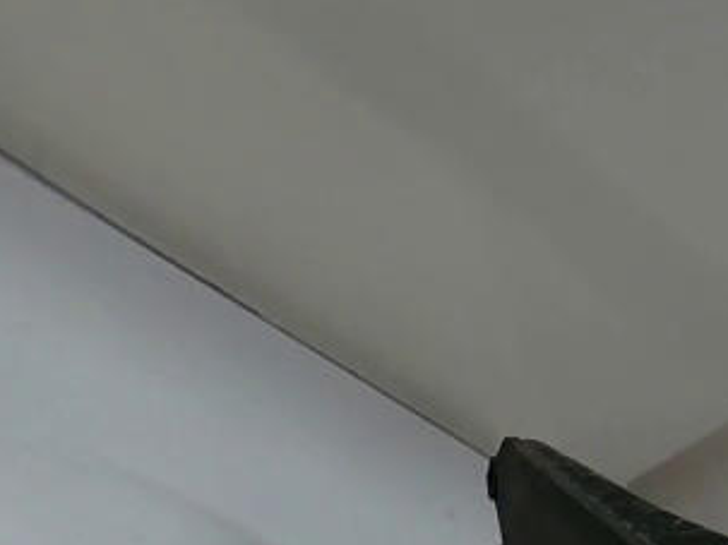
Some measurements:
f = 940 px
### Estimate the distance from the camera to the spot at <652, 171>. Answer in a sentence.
The spot at <652, 171> sits about 0.857 m away.

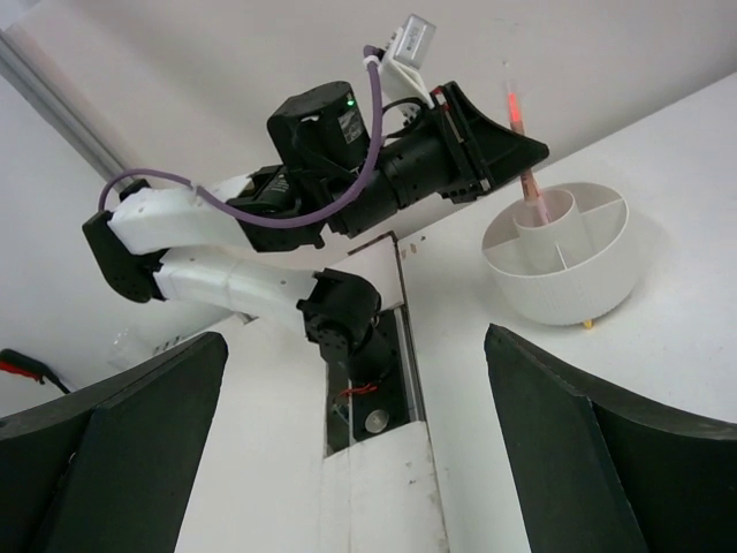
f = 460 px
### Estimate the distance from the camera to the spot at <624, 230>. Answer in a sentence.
The spot at <624, 230> sits about 0.413 m away.

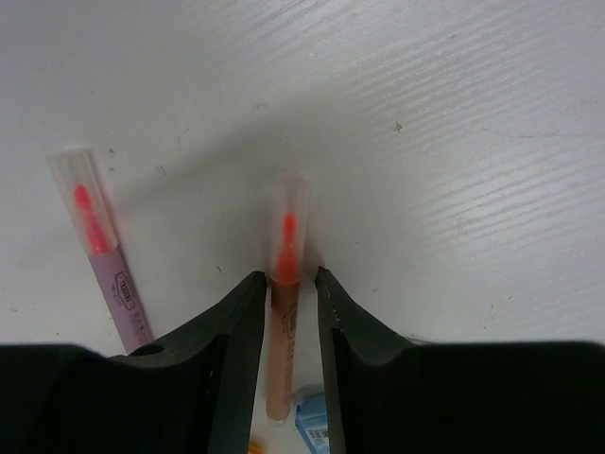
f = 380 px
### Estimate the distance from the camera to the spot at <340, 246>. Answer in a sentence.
The spot at <340, 246> sits about 0.145 m away.

